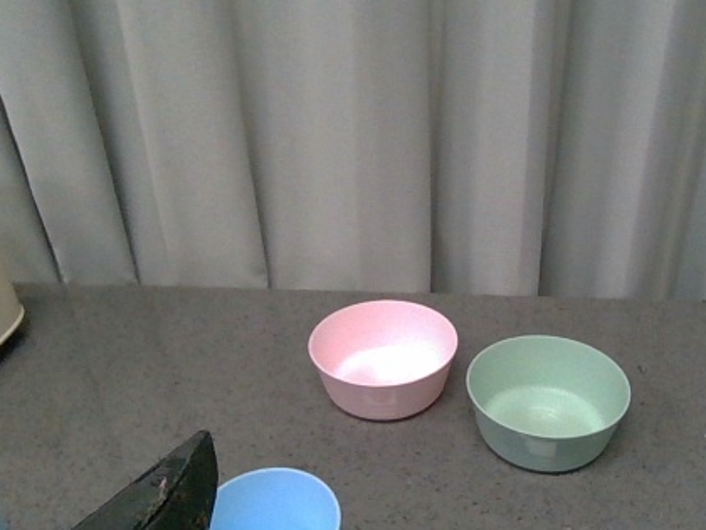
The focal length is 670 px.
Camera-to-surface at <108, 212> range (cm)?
71.3
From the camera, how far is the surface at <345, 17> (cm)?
57.1
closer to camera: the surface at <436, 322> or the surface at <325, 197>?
surface at <436, 322>
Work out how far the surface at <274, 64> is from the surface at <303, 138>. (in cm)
7.0
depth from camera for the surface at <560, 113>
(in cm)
62.1
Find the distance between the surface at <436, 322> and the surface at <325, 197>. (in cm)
17.7
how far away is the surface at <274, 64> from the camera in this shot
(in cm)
61.5
